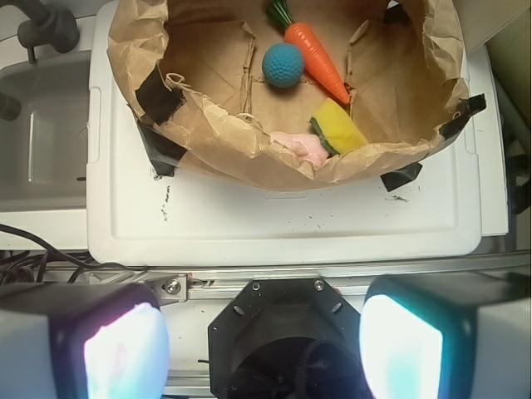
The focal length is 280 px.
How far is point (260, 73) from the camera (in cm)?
28.4
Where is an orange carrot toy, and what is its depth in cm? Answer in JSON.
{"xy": [300, 35], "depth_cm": 26.5}
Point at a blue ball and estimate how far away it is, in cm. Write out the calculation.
Pixel: (283, 64)
Edge pixels: (283, 43), (283, 87)
Size in pixels = 87 - 43 = 44 px
True size ≈ 4.0 cm
Distance = focal length * true size / size in pixels = 280 * 4.0 / 44 = 25.5 cm
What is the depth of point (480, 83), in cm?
28.1
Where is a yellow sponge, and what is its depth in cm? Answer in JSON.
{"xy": [341, 136], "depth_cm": 24.0}
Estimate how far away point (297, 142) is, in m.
0.243
